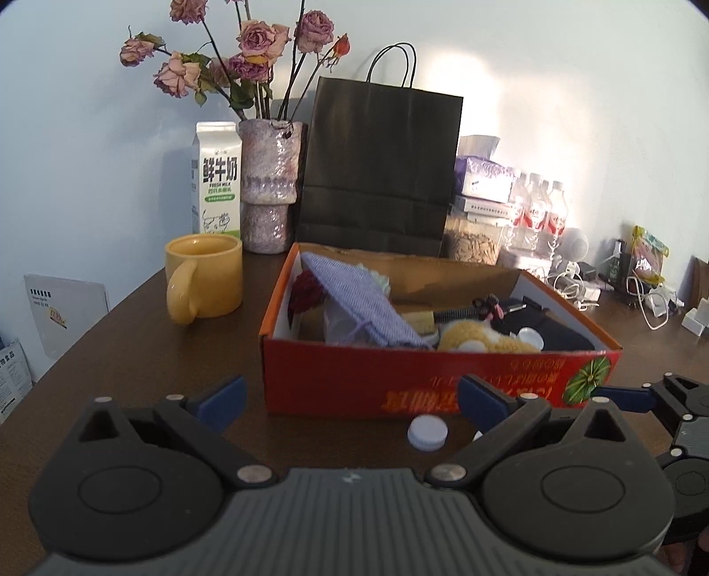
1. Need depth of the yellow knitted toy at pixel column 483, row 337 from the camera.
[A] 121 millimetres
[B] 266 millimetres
[B] 266 millimetres
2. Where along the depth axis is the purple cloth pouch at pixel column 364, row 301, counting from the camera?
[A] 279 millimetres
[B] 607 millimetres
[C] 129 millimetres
[A] 279 millimetres
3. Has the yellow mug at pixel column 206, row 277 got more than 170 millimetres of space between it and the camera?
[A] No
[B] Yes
[B] Yes
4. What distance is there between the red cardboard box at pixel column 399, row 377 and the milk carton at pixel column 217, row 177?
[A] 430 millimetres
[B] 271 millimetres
[A] 430 millimetres
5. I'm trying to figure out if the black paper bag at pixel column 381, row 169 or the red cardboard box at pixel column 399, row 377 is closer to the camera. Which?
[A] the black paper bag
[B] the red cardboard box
[B] the red cardboard box
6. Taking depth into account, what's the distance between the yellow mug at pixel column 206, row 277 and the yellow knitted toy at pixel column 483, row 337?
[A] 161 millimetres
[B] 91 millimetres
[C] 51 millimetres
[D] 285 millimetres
[D] 285 millimetres
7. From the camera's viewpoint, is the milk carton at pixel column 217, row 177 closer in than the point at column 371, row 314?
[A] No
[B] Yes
[A] No
